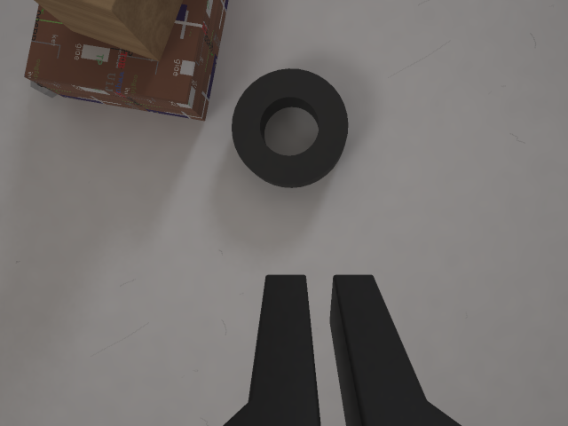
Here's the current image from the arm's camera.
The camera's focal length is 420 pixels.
The camera sees the point at [379, 221] at a depth of 23.9 centimeters.
The camera sees the point at [212, 29] at a depth of 23.1 centimeters.
The point at [159, 312] has a depth from the camera of 24.7 centimeters.
The Euclidean distance from the point at [386, 154] to the box @ [131, 72] measures 14.5 centimeters.
